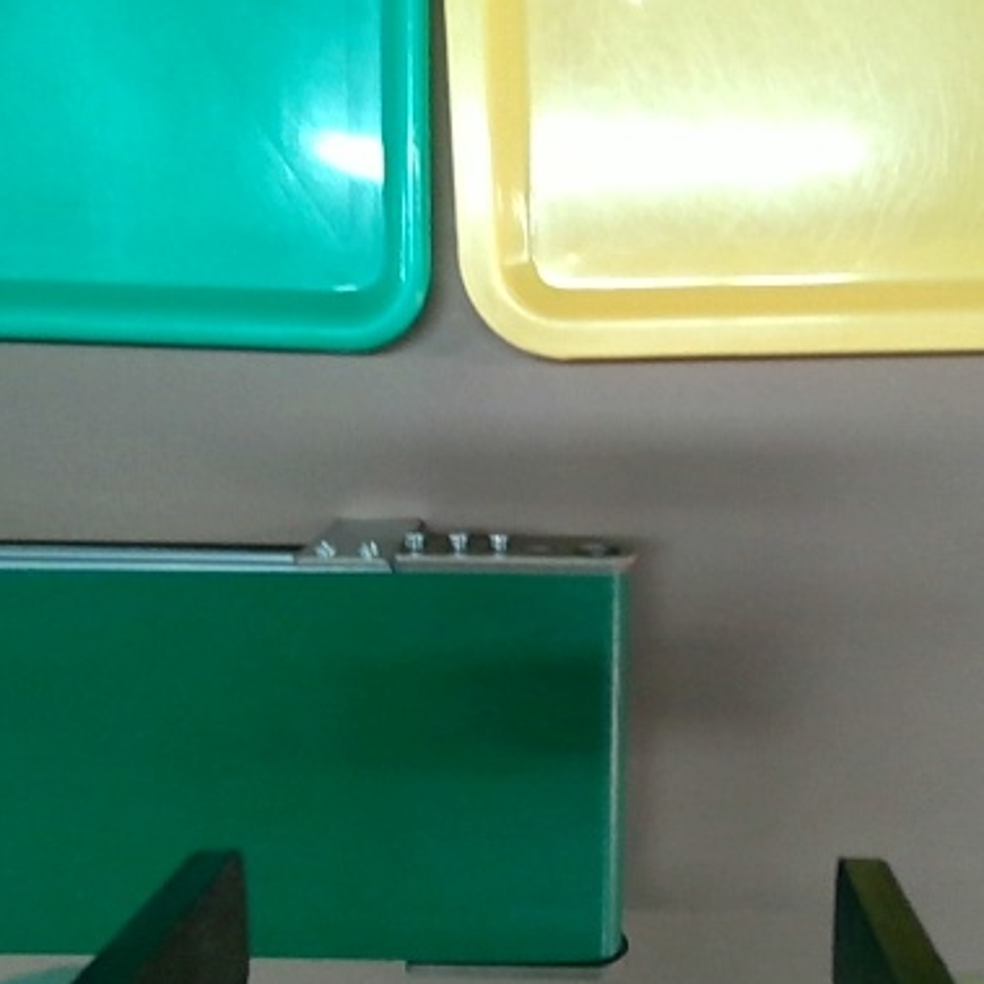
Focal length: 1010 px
Would turning the camera left reduce the error in centring the green tray at column 81, row 112?
A) yes
B) no
A) yes
Suppose a toy car drives from the yellow tray at column 769, row 123 straight to the photo's left side. Does it have to cross the middle of the photo?
A) no
B) yes
B) yes
